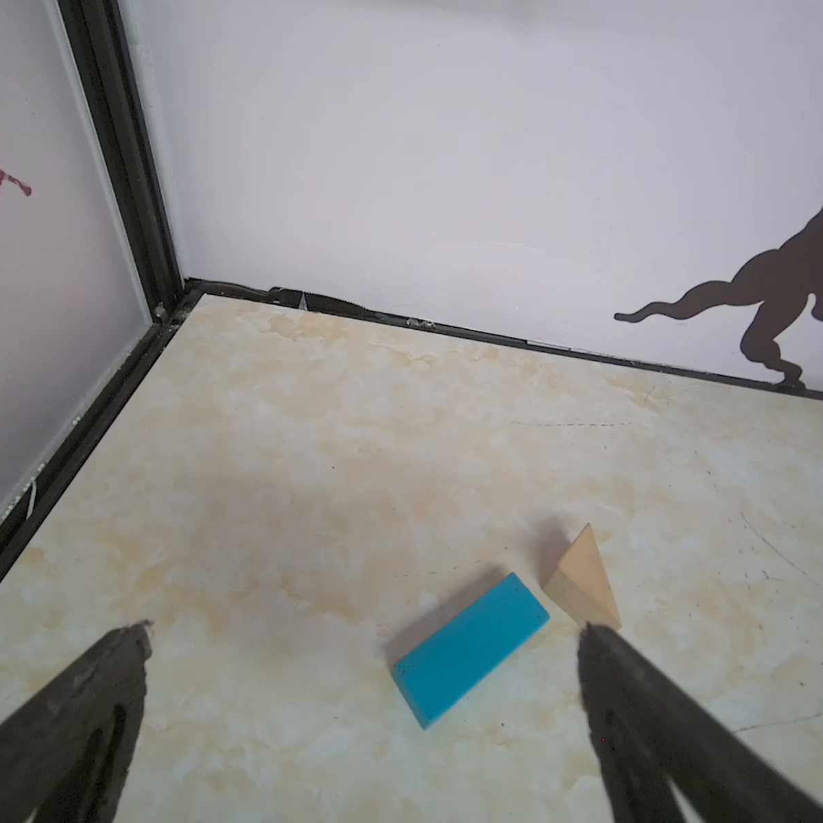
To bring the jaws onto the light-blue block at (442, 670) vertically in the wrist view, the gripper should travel 5.4 inches down.
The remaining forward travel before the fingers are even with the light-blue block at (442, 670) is 3.5 inches.
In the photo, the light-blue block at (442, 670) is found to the right of the gripper.
